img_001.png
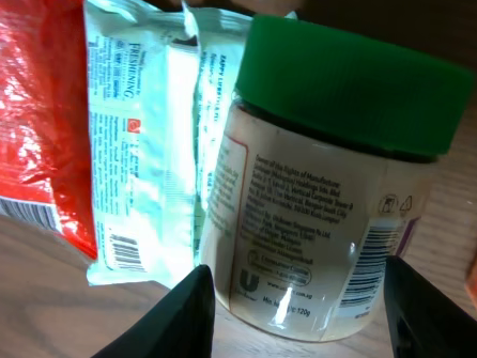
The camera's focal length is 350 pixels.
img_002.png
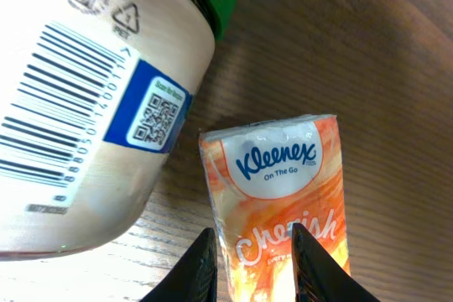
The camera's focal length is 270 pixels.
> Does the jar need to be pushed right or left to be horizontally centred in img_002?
right
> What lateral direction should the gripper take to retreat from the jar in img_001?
left
